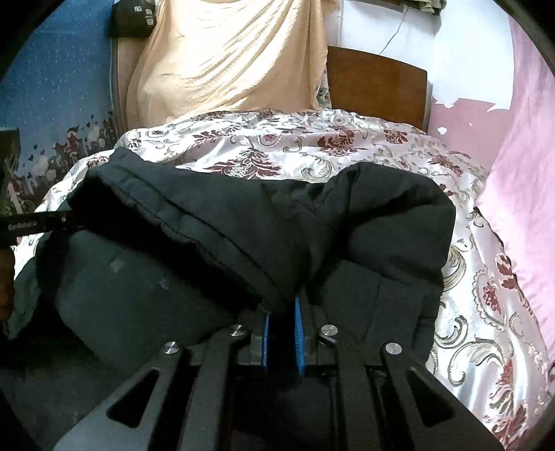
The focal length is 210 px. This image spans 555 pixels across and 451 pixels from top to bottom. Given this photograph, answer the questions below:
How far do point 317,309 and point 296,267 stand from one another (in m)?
0.03

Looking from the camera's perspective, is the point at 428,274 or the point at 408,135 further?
the point at 408,135

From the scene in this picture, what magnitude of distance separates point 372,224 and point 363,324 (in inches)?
3.05

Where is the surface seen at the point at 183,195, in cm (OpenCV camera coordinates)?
(-5.8, -2.4, 12.0)

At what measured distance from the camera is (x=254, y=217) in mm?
125

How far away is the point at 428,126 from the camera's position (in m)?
1.10

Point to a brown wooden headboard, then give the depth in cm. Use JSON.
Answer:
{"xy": [378, 80], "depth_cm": 101.7}

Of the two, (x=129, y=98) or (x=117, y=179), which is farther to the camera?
(x=129, y=98)

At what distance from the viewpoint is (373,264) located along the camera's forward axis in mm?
157

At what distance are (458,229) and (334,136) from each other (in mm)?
440

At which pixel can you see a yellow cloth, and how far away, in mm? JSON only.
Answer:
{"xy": [236, 59], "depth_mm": 841}

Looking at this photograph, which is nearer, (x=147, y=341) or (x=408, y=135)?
(x=147, y=341)

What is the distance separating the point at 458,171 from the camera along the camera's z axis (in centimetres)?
46.7

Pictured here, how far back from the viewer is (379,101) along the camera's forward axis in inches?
43.16

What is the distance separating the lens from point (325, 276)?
150mm

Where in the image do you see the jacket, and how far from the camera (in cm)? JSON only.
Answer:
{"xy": [382, 226], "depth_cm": 15.6}

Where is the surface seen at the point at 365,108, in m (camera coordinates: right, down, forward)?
(0.567, -0.826, 1.146)

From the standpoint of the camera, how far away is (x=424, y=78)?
0.91 meters

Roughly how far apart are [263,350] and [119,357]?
89 mm

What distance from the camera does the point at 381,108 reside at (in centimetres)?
111.9
